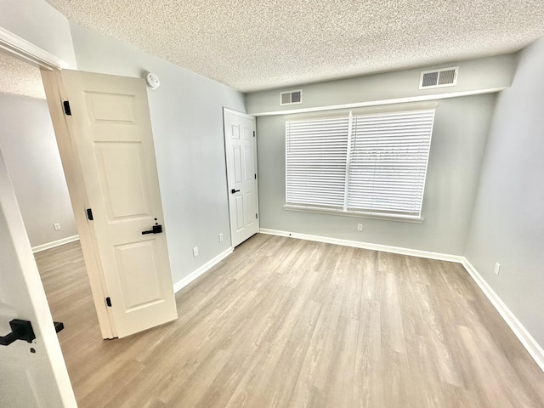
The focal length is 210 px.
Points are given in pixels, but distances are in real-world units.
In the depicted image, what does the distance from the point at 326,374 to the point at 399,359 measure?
0.59 metres

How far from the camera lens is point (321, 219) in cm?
380

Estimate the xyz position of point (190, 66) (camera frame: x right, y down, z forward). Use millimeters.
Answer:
(-916, -1549, 2398)

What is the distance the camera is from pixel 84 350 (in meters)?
1.75

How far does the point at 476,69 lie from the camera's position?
235cm

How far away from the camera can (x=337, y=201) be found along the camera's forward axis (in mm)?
3629

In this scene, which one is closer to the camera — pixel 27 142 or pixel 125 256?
pixel 125 256

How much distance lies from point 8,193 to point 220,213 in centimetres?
258

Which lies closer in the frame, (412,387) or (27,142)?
(412,387)

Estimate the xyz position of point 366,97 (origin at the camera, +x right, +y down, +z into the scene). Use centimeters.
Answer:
(128, -144, 286)

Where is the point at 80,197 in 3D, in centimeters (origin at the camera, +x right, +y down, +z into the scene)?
(-143, -5, 159)

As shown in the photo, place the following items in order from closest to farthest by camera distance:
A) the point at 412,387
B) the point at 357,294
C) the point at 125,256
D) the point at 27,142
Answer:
the point at 412,387
the point at 125,256
the point at 357,294
the point at 27,142

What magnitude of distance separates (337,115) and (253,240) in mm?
2562

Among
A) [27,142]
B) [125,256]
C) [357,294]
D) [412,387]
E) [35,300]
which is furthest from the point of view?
[27,142]

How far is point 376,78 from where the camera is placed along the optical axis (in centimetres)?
277

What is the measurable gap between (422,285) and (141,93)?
11.4 feet

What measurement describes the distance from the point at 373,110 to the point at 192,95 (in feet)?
8.13

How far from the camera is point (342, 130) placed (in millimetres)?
3344

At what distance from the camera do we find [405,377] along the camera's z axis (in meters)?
1.49

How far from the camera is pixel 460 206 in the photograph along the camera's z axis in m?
2.89

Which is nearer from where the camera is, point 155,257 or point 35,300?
point 35,300

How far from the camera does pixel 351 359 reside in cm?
164

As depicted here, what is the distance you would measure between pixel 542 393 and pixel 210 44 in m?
3.58
